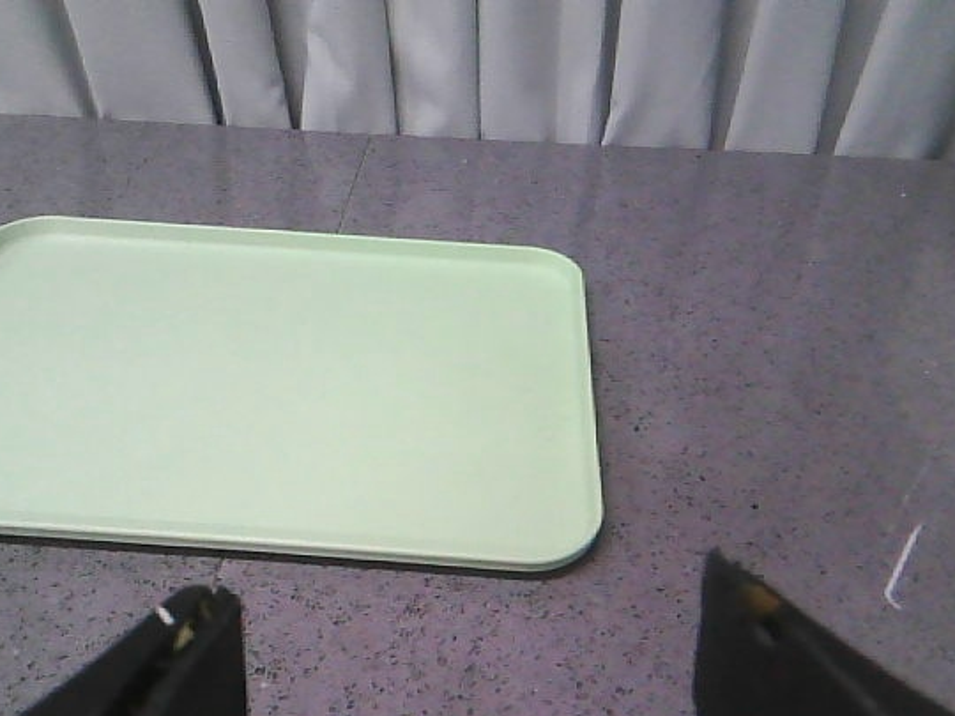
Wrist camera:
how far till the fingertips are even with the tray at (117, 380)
13.1 inches

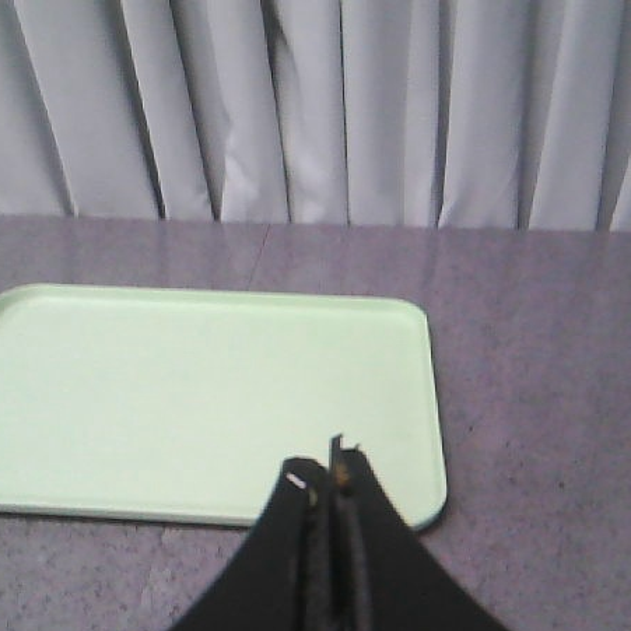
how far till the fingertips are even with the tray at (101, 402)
13.6 inches

